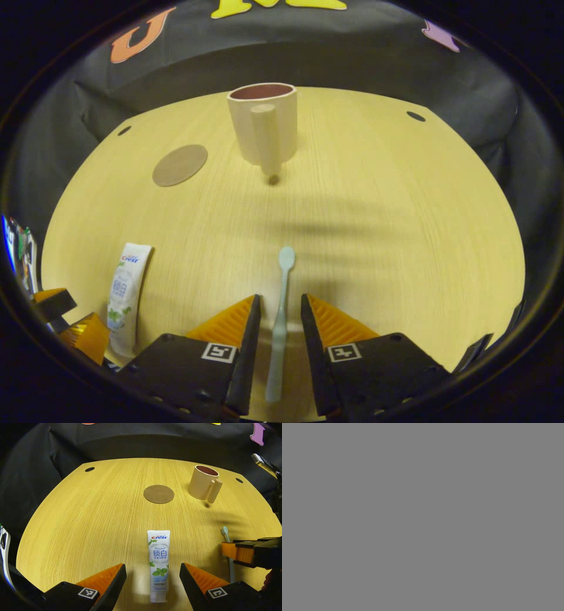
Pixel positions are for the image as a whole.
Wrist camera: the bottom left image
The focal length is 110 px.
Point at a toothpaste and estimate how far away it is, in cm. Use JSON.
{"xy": [158, 566], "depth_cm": 16.4}
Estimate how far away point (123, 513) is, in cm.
25.3
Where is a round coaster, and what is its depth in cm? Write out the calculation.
Position in the image: (158, 494)
Opposite edges: (143, 494), (174, 494)
Apparent size = 174 − 143 = 31 px
True size ≈ 8.9 cm
Distance = focal length × true size ÷ apparent size = 110 × 8.9 ÷ 31 = 31.6 cm
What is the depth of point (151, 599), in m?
0.134
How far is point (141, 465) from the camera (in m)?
0.441
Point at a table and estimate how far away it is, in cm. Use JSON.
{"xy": [79, 533], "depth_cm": 20.5}
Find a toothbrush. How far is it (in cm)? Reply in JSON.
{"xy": [231, 572], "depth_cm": 16.7}
